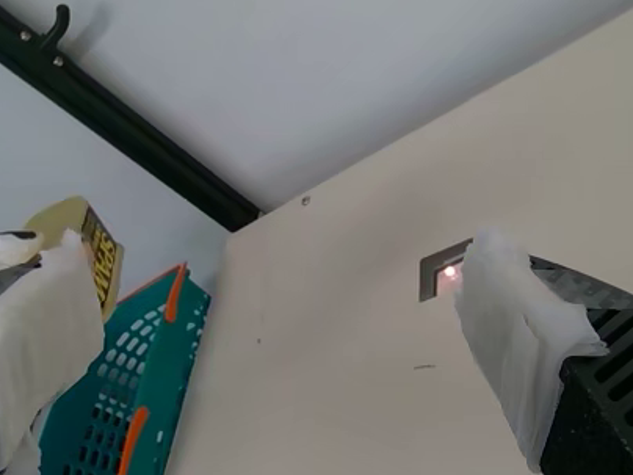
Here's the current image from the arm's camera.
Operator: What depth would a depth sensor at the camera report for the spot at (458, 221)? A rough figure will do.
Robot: 60 cm
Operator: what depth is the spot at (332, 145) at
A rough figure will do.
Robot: 85 cm
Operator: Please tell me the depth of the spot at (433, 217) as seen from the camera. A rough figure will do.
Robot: 63 cm
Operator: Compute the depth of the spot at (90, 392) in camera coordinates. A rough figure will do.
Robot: 96 cm
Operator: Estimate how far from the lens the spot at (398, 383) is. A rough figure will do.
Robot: 54 cm
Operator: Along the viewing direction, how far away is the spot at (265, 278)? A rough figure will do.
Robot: 80 cm
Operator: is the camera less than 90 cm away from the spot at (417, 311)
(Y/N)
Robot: Y
